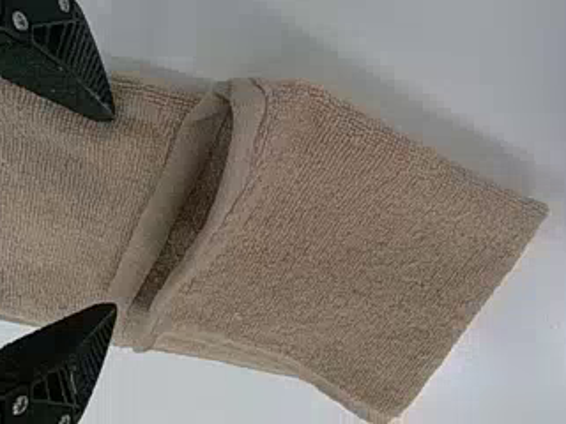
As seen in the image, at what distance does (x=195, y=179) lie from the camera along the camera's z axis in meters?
0.201

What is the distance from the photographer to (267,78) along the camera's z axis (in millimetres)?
184

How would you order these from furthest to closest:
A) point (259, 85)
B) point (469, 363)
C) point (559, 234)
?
point (469, 363) > point (559, 234) > point (259, 85)

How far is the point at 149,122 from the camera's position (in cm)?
18.6

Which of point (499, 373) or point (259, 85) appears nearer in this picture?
point (259, 85)

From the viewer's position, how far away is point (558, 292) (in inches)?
10.21

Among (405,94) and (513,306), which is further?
(513,306)

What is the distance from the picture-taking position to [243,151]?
183mm

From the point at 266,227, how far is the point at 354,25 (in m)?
0.107

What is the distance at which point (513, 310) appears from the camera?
0.866 ft

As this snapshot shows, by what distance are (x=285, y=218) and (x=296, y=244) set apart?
0.062 ft

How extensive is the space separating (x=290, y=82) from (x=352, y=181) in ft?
0.200

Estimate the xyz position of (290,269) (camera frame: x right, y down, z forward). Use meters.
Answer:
(0.004, 0.033, 0.224)

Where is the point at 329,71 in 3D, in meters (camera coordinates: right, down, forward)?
(0.022, -0.067, 0.184)

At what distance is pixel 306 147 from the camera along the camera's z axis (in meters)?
0.190

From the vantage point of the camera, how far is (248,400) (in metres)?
0.291

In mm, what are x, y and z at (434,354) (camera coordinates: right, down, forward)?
(93, 88, 241)

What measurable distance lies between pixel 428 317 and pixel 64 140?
0.741 feet

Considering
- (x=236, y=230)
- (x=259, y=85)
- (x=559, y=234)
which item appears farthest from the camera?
(x=559, y=234)

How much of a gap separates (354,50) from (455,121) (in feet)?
0.214

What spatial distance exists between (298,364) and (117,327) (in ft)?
0.379

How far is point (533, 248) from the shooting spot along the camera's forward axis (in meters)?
0.241

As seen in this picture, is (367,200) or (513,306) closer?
(367,200)
